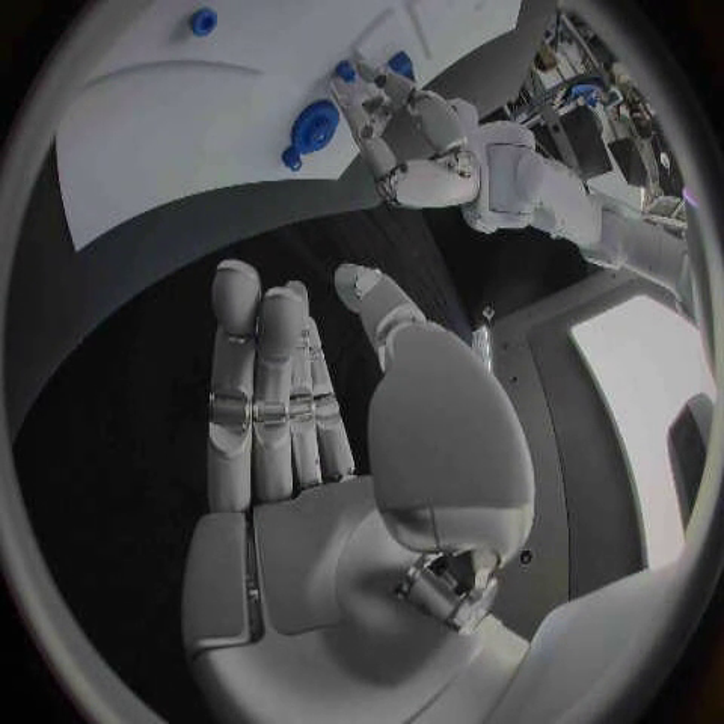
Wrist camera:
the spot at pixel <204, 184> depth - 13.7 cm
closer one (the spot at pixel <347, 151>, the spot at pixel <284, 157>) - The spot at pixel <284, 157>
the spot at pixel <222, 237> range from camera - 23.6 cm
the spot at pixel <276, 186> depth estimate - 23.7 cm
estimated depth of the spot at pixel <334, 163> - 27.7 cm
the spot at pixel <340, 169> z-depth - 30.5 cm
